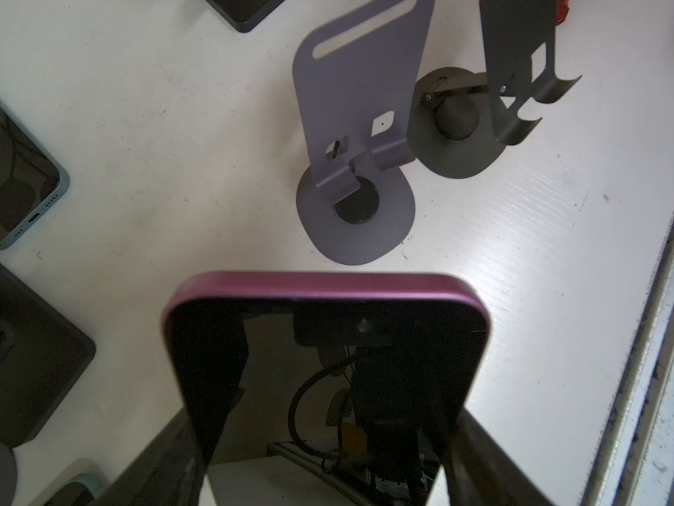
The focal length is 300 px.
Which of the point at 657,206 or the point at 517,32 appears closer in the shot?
the point at 517,32

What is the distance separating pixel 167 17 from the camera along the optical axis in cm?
23.4

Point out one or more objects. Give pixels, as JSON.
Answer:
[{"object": "phone", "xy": [322, 290]}]

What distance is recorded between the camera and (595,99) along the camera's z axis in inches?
9.48

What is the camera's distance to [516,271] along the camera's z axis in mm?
218

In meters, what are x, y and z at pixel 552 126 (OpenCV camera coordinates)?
(0.165, -0.091, 0.236)

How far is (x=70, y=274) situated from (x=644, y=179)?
422 millimetres

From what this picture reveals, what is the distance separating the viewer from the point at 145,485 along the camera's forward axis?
0.205 feet

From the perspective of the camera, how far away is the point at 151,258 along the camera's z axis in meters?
0.206

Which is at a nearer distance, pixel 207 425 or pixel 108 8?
pixel 207 425

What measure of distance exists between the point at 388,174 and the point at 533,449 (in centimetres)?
19.5

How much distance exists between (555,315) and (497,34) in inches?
6.79

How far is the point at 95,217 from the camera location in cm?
20.9

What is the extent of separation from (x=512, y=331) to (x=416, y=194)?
0.361 feet

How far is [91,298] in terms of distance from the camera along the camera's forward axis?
0.658 ft

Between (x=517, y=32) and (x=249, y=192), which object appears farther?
(x=249, y=192)

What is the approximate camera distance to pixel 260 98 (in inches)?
8.95

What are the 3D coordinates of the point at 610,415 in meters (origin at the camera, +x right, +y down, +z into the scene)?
(0.180, 0.100, 0.208)
